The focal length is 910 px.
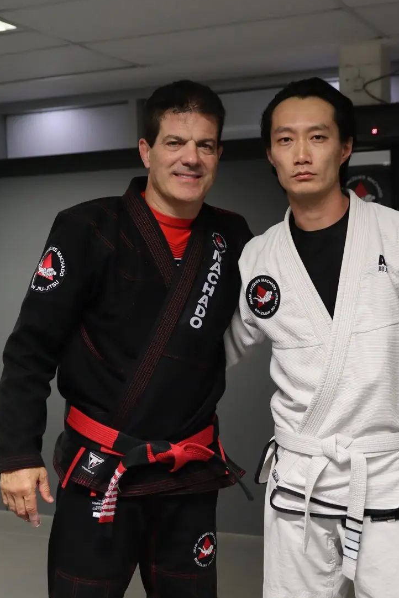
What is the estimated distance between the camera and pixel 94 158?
4.47 meters

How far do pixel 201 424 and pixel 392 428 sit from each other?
0.41m

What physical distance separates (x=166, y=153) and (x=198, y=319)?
1.16ft

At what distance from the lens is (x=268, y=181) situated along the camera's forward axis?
4140 mm

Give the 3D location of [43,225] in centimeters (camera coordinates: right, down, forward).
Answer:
(-78, -37, 464)

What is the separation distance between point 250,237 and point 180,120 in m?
0.38

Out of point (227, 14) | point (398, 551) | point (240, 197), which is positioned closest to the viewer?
point (398, 551)

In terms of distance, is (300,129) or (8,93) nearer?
(300,129)

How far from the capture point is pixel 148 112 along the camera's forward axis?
2.00 m

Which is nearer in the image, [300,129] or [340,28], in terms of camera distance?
[300,129]

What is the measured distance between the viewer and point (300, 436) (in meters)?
1.95

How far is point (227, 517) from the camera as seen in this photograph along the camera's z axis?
4.24m

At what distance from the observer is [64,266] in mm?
1896

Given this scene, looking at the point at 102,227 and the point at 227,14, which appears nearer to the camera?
the point at 102,227

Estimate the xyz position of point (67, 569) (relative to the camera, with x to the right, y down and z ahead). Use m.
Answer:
(-0.28, 0.57, 1.90)

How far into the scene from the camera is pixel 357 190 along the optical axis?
383 centimetres

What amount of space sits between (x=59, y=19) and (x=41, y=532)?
2.36 metres

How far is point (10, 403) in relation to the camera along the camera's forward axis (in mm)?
1917

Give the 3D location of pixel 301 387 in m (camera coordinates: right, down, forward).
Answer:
(0.22, 0.19, 1.94)

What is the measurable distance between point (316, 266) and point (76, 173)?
277 centimetres

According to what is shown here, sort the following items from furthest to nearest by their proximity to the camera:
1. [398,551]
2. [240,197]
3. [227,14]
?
1. [240,197]
2. [227,14]
3. [398,551]

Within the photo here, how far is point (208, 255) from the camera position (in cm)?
201

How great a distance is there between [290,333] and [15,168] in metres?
3.01
